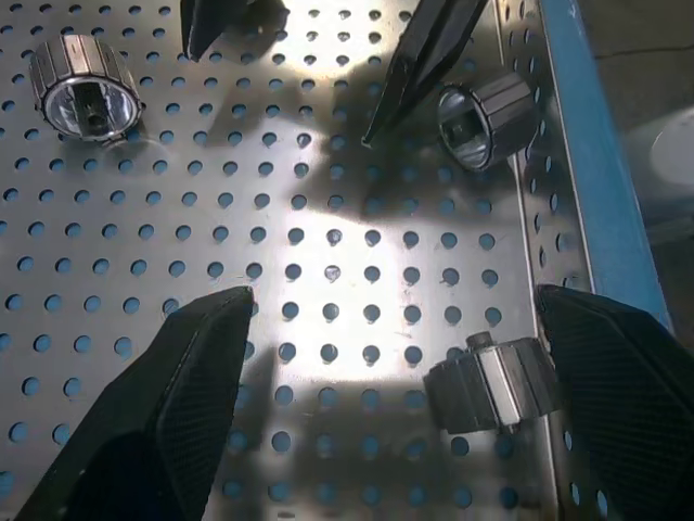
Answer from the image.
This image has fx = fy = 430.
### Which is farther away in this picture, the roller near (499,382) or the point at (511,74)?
the point at (511,74)

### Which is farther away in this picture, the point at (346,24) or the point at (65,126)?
the point at (346,24)

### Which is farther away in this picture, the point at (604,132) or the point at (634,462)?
the point at (604,132)

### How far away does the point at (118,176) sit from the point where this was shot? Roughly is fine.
approx. 7 inches

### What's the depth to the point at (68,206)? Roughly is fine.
approx. 7 inches

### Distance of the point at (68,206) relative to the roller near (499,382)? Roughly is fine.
approx. 7 inches

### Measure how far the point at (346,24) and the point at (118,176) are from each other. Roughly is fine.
approx. 5 inches

